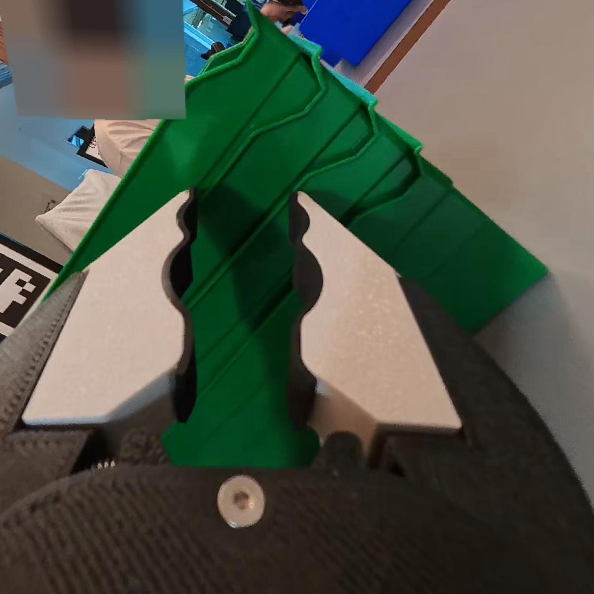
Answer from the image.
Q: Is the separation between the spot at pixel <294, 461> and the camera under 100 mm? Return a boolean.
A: False
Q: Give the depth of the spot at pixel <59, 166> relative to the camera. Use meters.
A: 3.793 m.
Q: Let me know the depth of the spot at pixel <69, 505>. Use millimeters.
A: 52 mm.
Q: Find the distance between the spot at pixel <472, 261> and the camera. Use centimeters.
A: 19.0 cm.
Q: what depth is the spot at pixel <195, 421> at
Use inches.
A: 8.7 in.
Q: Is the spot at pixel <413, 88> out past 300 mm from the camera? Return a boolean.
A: True
